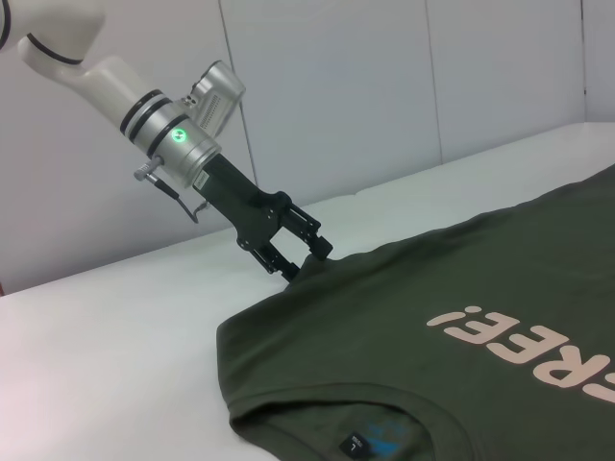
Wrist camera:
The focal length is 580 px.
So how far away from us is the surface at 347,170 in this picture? About 103.2 centimetres.
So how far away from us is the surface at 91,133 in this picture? About 83.1 centimetres.
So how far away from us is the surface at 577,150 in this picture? About 101.5 centimetres.
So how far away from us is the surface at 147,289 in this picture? About 69.7 centimetres.
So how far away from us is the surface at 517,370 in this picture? About 39.0 centimetres.
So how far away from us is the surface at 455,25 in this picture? About 108.5 centimetres.
